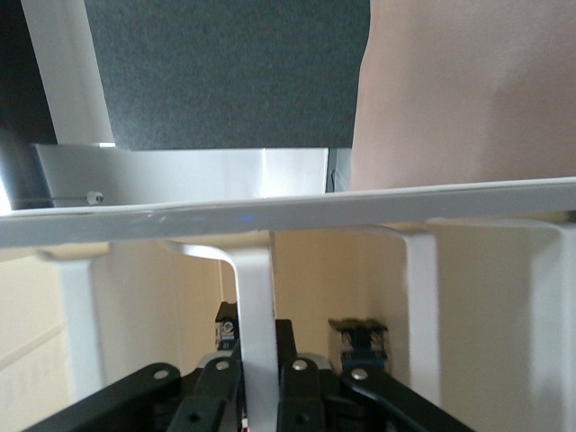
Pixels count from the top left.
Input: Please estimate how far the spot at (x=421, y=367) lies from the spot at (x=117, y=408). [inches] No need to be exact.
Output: 5 inches
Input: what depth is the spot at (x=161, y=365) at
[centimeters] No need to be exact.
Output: 11 centimeters
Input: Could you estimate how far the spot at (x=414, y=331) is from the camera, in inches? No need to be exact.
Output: 6 inches
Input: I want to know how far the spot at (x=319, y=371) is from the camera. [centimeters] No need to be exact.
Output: 12 centimeters
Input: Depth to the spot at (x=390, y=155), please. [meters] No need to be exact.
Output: 0.42 meters
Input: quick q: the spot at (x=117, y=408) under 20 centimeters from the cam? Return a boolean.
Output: true
